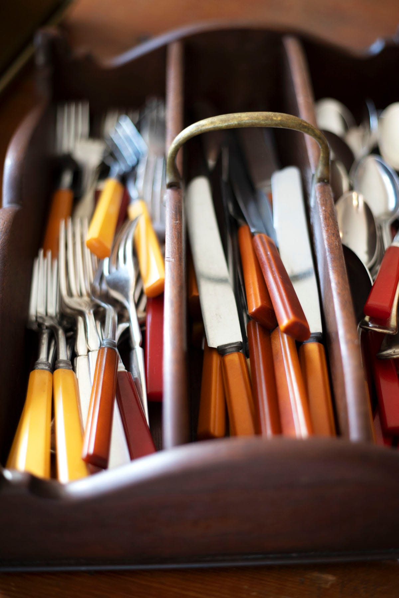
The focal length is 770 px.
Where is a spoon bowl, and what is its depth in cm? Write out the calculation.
Location: (357, 227)
Edges: (345, 192), (366, 298)
Apparent size = sqrt((366 - 345)**2 + (298 - 192)**2) = 108 px
Real size ~ 6.9 cm
Depth = focal length * real size / apparent size = 770 * 6.9 / 108 = 49.2 cm
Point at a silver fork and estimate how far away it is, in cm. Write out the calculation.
Location: (60, 378)
Edges: (41, 250), (74, 478)
Apparent size = sqrt((74 - 41)**2 + (478 - 250)**2) = 230 px
Real size ~ 12.6 cm
Depth = focal length * real size / apparent size = 770 * 12.6 / 230 = 42.2 cm
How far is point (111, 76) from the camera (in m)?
0.588
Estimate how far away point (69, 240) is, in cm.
49.6
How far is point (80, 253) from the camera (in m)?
0.490
